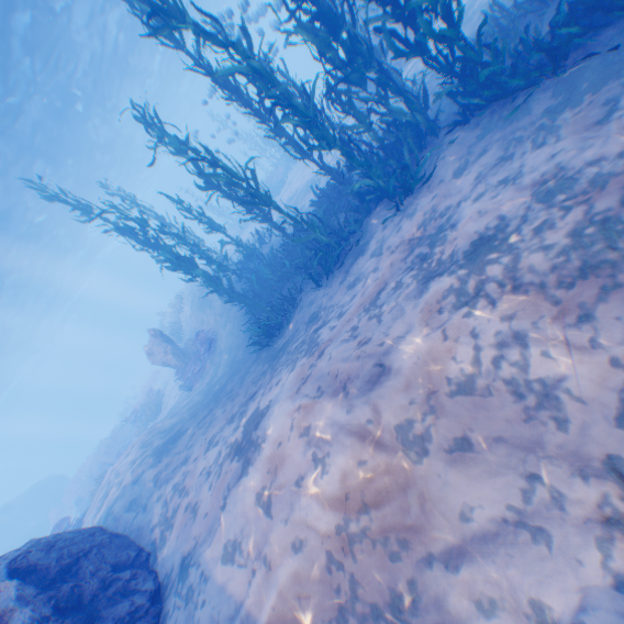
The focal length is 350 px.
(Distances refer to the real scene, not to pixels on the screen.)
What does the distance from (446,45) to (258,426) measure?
769 cm

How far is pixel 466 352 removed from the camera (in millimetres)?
3953

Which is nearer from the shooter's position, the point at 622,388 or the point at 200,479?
the point at 622,388

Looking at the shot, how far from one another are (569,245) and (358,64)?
19.5 ft

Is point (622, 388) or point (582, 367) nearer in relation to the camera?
point (622, 388)

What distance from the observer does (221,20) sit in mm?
16483

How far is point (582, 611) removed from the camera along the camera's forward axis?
105 inches

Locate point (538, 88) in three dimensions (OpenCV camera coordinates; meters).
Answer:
(3.81, -3.73, 6.07)

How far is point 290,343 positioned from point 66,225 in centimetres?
3162

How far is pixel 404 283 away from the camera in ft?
18.4

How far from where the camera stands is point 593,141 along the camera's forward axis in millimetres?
4506

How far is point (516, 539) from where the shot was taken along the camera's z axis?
9.99 ft

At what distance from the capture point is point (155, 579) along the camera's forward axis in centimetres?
598

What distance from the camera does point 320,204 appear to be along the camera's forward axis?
11.4 metres

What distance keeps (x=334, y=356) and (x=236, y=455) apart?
8.06 ft

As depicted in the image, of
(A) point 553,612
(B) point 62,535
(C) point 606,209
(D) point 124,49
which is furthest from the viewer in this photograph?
(D) point 124,49

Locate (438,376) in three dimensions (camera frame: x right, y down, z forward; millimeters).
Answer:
(1445, 741, 3978)

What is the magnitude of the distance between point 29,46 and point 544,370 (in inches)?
856

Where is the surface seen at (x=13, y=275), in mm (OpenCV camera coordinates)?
(-22280, -2680, 26329)

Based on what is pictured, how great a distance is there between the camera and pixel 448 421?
367 centimetres

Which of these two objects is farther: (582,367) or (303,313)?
(303,313)

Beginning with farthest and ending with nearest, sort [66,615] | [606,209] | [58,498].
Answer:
[58,498] > [66,615] > [606,209]

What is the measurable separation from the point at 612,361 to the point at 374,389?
2.33 metres
